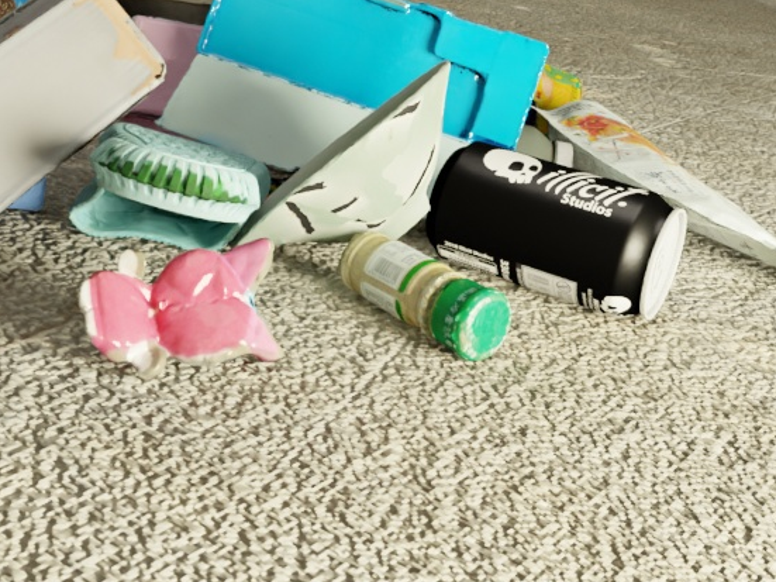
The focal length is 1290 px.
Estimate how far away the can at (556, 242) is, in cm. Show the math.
Edges: (431, 194), (677, 267)
True span ≈ 16.0 cm
Span in pixels = √((677 - 431)² + (267 - 194)²) = 257 px
Distance from the camera = focal length · true span / span in pixels = 1290 · 16.0 / 257 = 80.3 cm
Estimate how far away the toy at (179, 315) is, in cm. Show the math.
Edges: (78, 293), (263, 276)
True span ≈ 9.1 cm
Span in pixels = √((263 - 78)² + (293 - 276)²) = 186 px
Distance from the camera = focal length · true span / span in pixels = 1290 · 9.1 / 186 = 63.1 cm
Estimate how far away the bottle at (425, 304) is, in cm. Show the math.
Edges: (342, 254), (505, 337)
True span ≈ 10.2 cm
Span in pixels = √((505 - 342)² + (337 - 254)²) = 183 px
Distance from the camera = focal length · true span / span in pixels = 1290 · 10.2 / 183 = 71.9 cm
